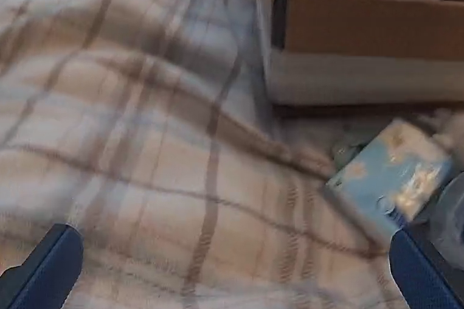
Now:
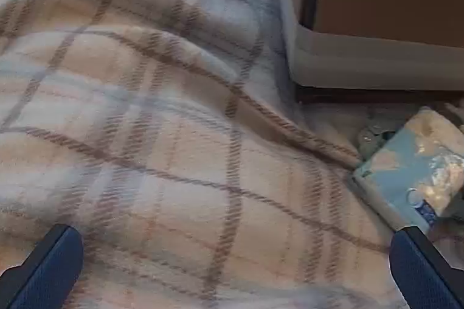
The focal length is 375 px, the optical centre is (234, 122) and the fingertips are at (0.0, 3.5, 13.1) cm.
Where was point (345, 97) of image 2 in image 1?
[319, 112]
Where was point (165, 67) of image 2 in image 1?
[150, 89]
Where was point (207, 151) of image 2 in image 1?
[188, 164]
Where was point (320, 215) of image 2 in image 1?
[294, 222]
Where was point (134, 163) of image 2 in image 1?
[120, 175]
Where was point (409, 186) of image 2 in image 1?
[379, 194]
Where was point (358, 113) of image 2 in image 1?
[333, 127]
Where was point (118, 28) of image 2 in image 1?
[106, 54]
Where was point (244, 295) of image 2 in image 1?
[221, 292]
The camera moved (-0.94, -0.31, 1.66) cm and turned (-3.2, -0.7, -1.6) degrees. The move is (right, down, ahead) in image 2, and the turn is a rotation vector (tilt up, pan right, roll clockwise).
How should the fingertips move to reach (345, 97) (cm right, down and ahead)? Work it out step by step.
In image 1: (319, 112)
Lens distortion: too large to triangulate
Estimated depth ≈ 24.4 cm
Right of the camera ≈ 7.4 cm
Down from the camera ≈ -1.7 cm
Offset = (right, down, depth) - fingertips = (7.4, -1.7, 24.4) - (0.0, 3.5, 13.1) = (7.4, -5.2, 11.3) cm
Would the fingertips close on that exact spot? no
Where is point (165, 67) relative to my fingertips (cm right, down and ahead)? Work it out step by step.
In image 1: (150, 89)
Lens distortion: small
Corrected for the turn = (150, 89) rotated by (3.2, 0.7, 1.6) degrees = (156, 66)
Disparity in x = 156 - 165 = -9 px, too small to triangulate
Estimated depth ≈ 21.7 cm
Right of the camera = (x - centre x) · depth / focal length = (165 - 234) · 21.7 / 375 = -4.0 cm
Down from the camera = (y - centre y) · depth / focal length = (67 - 122) · 21.7 / 375 = -3.2 cm
Offset = (right, down, depth) - fingertips = (-4.0, -3.2, 21.7) - (0.0, 3.5, 13.1) = (-4.0, -6.7, 8.6) cm
Would the fingertips close on that exact spot? no
